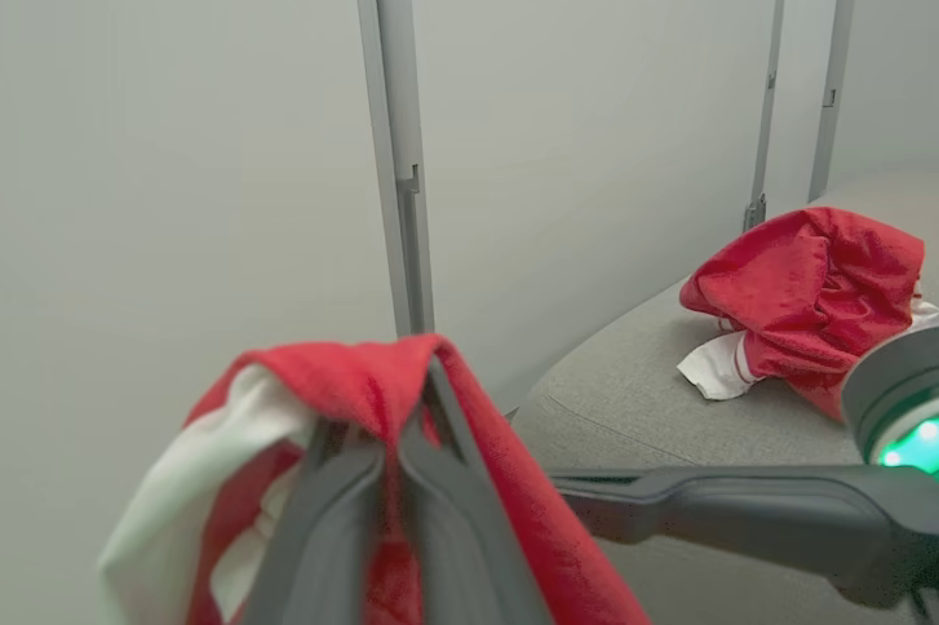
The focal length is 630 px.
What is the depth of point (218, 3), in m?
0.537
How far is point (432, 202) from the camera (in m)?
0.776
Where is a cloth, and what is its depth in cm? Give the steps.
Position in the image: (805, 283)
Edges: (795, 388), (824, 207)
Size in the image = √((824 − 795)² + (388 − 207)²) = 183 px
Real size ≈ 13.6 cm
Depth = focal length × real size / size in the image = 630 × 13.6 / 183 = 46.8 cm
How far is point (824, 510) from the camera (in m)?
0.105
